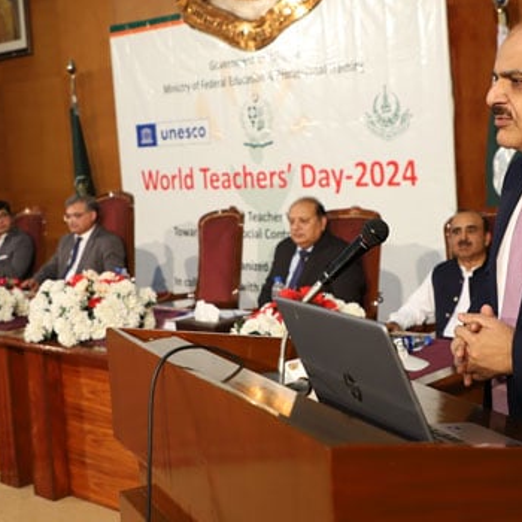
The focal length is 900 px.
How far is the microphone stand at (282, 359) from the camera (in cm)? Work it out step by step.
Opposite edges: (319, 280), (308, 388)
Physical size parallel to the image plane ~ 19.6 cm
Size in the image = sqrt((319 - 308)**2 + (388 - 280)**2) = 109 px
Distance = focal length * physical size / size in the image = 900 * 19.6 / 109 = 161.8 cm
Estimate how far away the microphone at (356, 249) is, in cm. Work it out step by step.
Opposite edges: (382, 219), (277, 366)
Physical size parallel to the image plane ~ 29.8 cm
Size in the image = sqrt((382 - 277)**2 + (366 - 219)**2) = 181 px
Distance = focal length * physical size / size in the image = 900 * 29.8 / 181 = 148.2 cm
